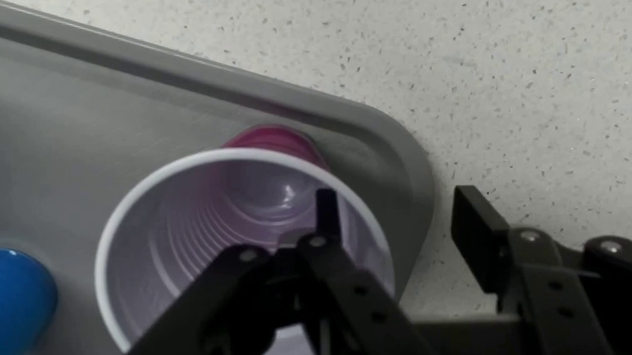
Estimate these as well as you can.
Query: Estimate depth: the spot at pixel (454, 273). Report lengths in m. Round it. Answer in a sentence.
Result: The camera is separated from the spot at pixel (454, 273) by 0.28 m.
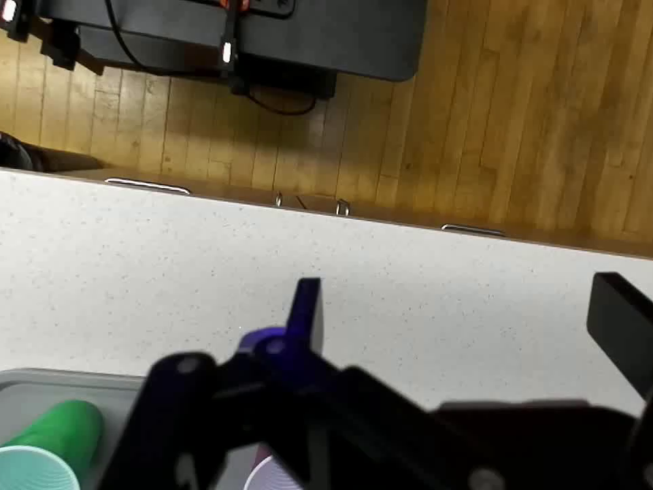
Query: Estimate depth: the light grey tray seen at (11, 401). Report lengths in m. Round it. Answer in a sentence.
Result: The camera is separated from the light grey tray seen at (11, 401) by 0.53 m.
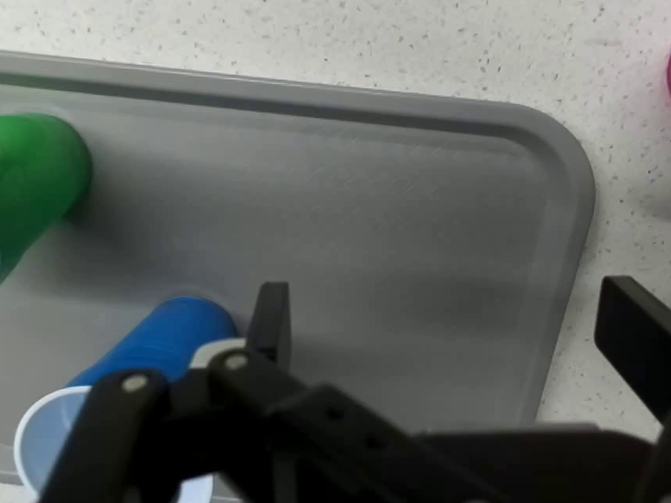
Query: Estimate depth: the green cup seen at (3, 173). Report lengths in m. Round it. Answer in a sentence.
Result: The camera is separated from the green cup seen at (3, 173) by 0.24 m.
